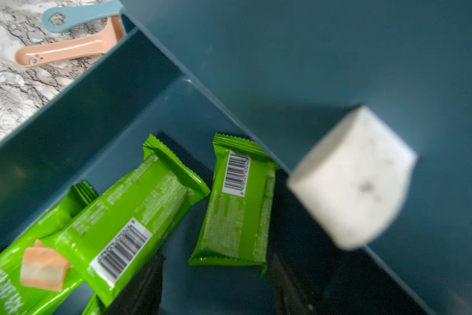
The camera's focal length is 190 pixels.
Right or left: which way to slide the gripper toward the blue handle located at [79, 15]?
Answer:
left
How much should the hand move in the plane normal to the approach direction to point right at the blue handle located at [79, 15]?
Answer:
153 millimetres to the left / 126 millimetres up
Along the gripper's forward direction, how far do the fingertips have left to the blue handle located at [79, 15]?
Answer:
roughly 195 millimetres
